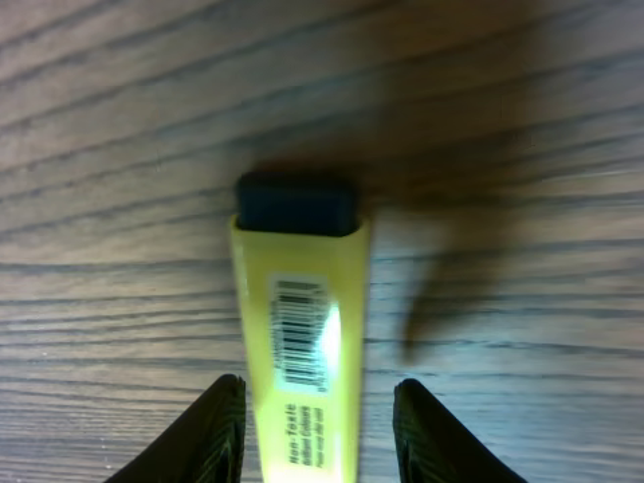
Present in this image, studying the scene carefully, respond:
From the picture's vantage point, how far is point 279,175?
0.087 metres

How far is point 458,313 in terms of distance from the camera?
0.095 m

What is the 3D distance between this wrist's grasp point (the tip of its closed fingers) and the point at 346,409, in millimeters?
7

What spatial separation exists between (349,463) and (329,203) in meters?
0.068

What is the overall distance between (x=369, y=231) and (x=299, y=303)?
0.020 metres

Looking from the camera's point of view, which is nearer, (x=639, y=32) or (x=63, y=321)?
(x=639, y=32)

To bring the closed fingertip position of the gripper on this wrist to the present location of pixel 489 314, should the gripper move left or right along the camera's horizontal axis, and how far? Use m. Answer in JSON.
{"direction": "right", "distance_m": 0.036}

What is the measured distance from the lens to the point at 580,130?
0.073m

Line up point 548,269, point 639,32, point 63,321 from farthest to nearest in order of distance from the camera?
point 63,321 → point 548,269 → point 639,32

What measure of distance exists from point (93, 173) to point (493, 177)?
0.083 metres

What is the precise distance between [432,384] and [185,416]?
0.060 meters

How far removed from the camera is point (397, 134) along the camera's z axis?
79 millimetres

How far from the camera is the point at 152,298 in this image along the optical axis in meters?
0.109

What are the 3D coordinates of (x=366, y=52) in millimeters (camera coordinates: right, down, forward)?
(8, -32, 74)

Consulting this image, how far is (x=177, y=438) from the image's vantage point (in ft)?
0.214

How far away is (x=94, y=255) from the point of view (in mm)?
106

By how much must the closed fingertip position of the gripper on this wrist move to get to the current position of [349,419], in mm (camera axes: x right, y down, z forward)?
(6, 7, 6)

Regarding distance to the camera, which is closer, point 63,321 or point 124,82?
point 124,82

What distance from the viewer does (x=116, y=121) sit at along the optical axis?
8.8 cm

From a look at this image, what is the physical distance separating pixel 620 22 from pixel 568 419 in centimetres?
8.6

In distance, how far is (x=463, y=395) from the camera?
10.5cm

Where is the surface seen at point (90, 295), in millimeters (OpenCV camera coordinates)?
(-60, 14, 112)

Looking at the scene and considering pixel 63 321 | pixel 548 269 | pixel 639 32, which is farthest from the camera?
pixel 63 321

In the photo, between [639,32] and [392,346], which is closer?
[639,32]

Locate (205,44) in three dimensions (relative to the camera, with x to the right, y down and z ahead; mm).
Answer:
(-21, -35, 78)

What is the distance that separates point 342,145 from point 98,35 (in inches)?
1.96

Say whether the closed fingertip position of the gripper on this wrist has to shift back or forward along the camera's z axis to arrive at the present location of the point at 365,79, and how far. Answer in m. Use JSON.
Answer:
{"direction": "back", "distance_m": 0.019}
